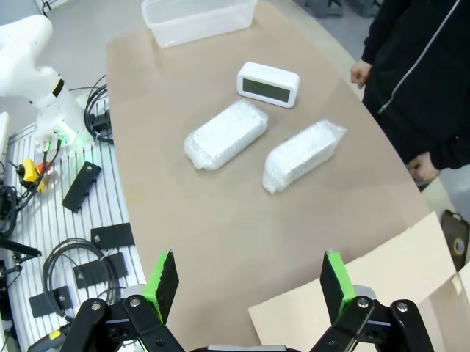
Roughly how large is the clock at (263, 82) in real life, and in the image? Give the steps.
Real size: about 13.6 cm
Endpoints: (237, 76), (298, 92)
Size in the image = sqrt((298 - 237)^2 + (92 - 76)^2) = 63 px
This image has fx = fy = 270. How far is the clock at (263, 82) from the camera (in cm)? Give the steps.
Distance from the camera = focal length * real size / size in the image = 270 * 13.6 / 63 = 58.3 cm
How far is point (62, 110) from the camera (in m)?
0.641
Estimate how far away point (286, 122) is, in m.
0.574
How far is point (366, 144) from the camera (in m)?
0.549
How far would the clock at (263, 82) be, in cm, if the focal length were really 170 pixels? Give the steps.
Distance from the camera = focal length * real size / size in the image = 170 * 13.6 / 63 = 36.7 cm
